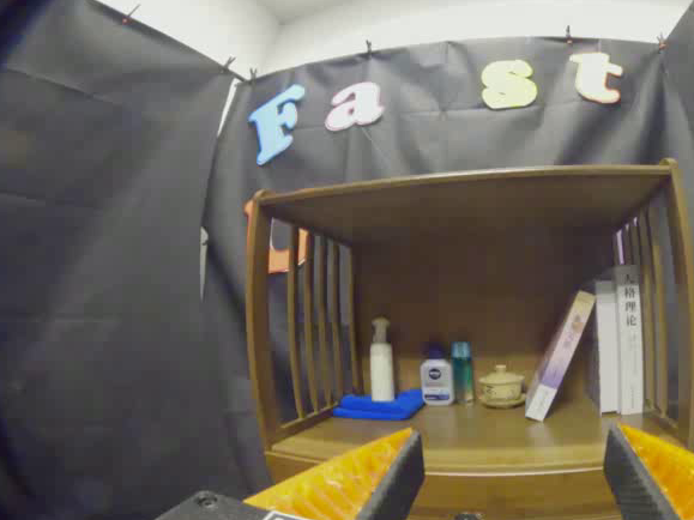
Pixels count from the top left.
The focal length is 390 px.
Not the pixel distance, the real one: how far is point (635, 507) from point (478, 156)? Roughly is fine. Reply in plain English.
Best guess: 114 cm.

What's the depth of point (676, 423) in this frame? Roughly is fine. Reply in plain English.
Close to 30 cm.

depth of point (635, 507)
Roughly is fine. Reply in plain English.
Looks like 7 cm.

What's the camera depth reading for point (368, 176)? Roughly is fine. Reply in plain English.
123 cm.

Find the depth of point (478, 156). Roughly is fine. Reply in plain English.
The depth is 107 cm.

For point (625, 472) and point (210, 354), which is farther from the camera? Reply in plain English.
My answer is point (210, 354).

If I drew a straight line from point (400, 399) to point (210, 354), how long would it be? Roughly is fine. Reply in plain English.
That's roughly 91 cm.

